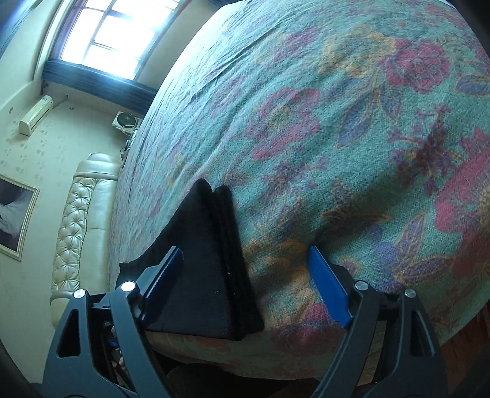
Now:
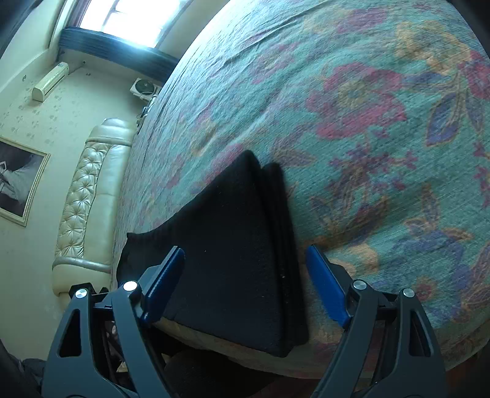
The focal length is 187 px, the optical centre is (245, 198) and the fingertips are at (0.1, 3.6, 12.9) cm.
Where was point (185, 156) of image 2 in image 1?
[163, 187]
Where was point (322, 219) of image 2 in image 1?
[256, 224]
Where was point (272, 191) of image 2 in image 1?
[221, 208]
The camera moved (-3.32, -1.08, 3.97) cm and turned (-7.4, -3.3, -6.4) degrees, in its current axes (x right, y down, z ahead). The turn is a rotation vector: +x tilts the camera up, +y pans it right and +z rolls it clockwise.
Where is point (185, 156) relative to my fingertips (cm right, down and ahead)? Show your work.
Same point in image 1: (163, 187)
Lens distortion: small
Without the rotation = (163, 187) rotated by (7.4, 3.3, 6.4) degrees = (177, 155)
Shift in x = 177 - 185 = -8 px, too small to triangulate
Depth: about 32.7 cm
Right of the camera: about -11.0 cm
Down from the camera: about -7.8 cm
From the fingertips = (right, down, depth) - fingertips = (-11.0, -7.8, 32.7) - (0.1, 3.6, 12.9) = (-11.1, -11.4, 19.8) cm
Between the fingers? no
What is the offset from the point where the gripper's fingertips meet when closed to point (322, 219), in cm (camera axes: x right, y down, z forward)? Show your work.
Same point in image 1: (256, 224)
Lens distortion: too large to triangulate
Depth: about 11.6 cm
Right of the camera: about 5.1 cm
Down from the camera: about 1.4 cm
From the fingertips = (right, down, depth) - fingertips = (5.1, 1.4, 11.6) - (0.1, 3.6, 12.9) = (5.0, -2.2, -1.3) cm
Between the fingers? no
